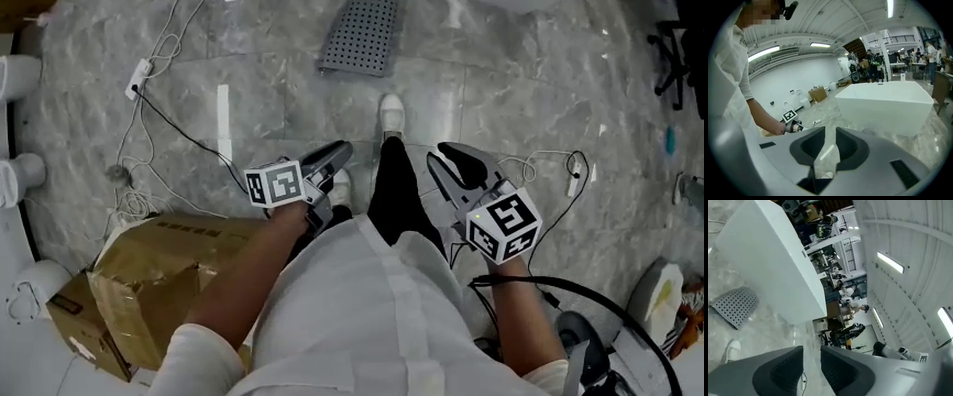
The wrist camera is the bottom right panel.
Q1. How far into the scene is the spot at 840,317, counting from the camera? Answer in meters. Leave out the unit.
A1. 2.220

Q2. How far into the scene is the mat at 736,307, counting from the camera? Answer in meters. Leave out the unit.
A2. 0.411

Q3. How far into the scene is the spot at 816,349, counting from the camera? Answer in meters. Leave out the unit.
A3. 1.805

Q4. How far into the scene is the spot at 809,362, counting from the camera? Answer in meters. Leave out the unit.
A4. 1.319

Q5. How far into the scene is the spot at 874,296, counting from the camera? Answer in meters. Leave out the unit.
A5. 4.562

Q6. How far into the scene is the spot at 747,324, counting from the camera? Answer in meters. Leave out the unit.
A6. 0.526

